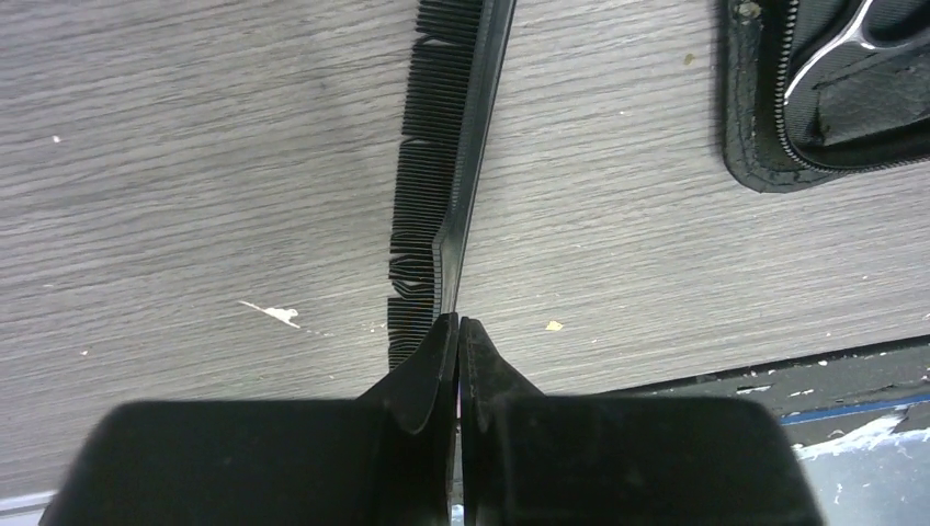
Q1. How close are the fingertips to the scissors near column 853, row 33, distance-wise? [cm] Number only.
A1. 12.7

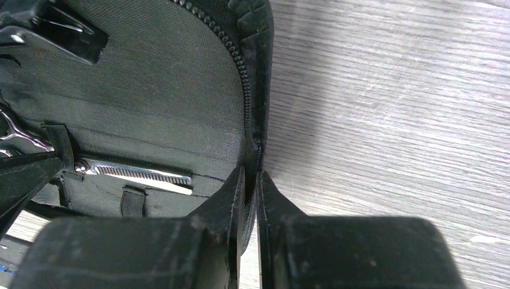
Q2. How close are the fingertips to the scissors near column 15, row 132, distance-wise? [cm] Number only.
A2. 15.3

